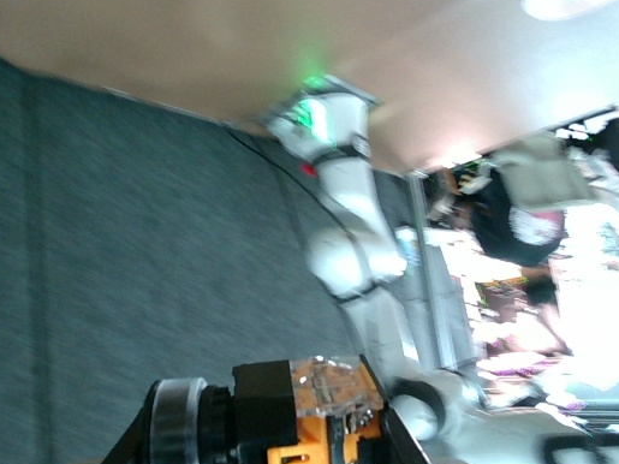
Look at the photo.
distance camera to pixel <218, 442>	119 millimetres
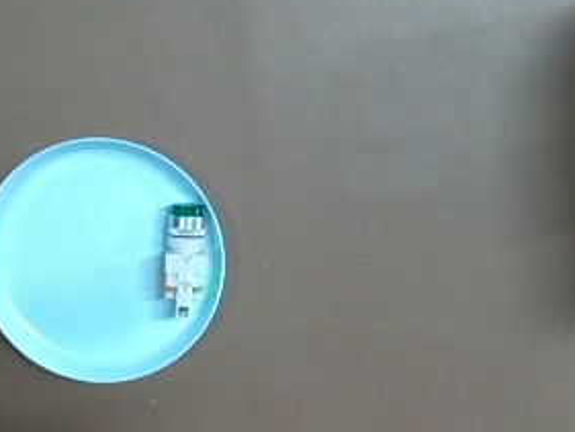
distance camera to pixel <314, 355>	622 millimetres
